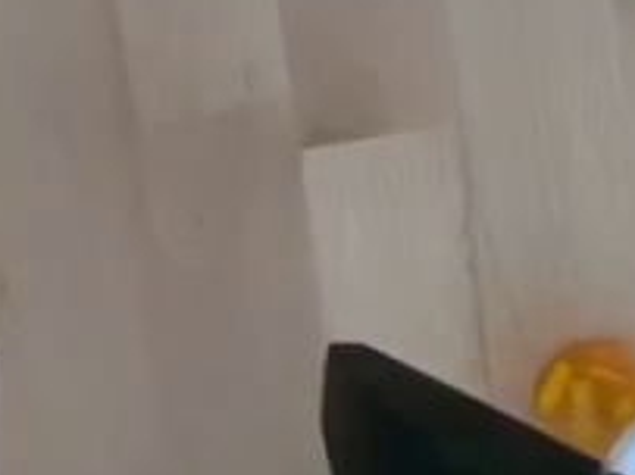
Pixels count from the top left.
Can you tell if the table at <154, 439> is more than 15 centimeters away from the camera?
Yes.
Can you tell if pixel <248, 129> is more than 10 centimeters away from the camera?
Yes.
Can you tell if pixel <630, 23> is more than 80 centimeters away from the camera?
No.
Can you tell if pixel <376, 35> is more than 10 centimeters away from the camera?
Yes.
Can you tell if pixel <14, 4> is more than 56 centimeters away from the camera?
No.
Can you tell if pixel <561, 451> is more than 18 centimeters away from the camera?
No.
